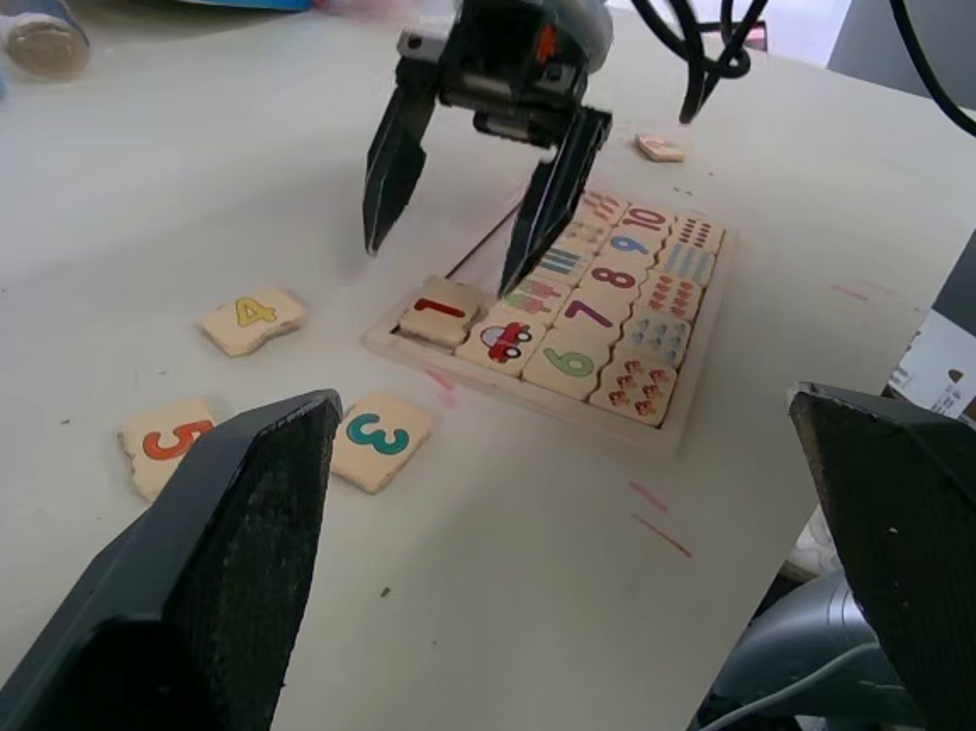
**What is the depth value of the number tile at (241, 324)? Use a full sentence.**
Measured from the camera, the number tile at (241, 324) is 10.3 inches away.

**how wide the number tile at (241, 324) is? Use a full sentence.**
The real-world width of the number tile at (241, 324) is close to 1.4 inches.

